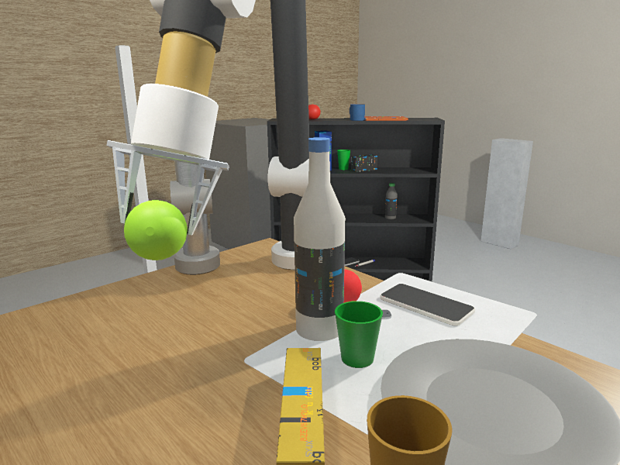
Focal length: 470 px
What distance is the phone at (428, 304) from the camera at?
Roughly 80.9 centimetres
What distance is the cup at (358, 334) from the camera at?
Roughly 62.2 centimetres
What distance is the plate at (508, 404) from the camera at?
Roughly 56.6 centimetres
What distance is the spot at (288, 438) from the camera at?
Roughly 47.0 centimetres
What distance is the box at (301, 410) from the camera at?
Roughly 51.0 centimetres
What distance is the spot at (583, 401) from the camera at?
Roughly 55.9 centimetres
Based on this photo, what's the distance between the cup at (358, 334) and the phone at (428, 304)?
Roughly 23.6 centimetres
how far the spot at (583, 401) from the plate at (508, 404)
Roughly 8.9 centimetres
